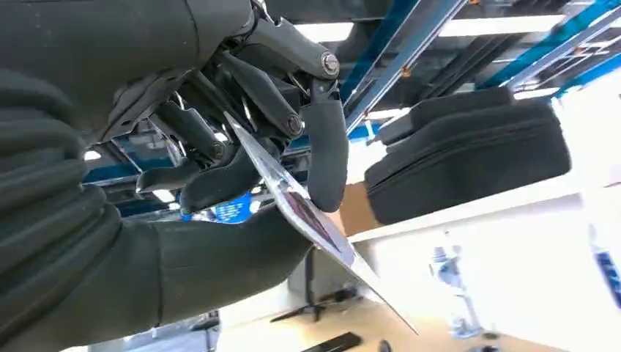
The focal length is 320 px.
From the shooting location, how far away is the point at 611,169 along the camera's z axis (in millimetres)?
272
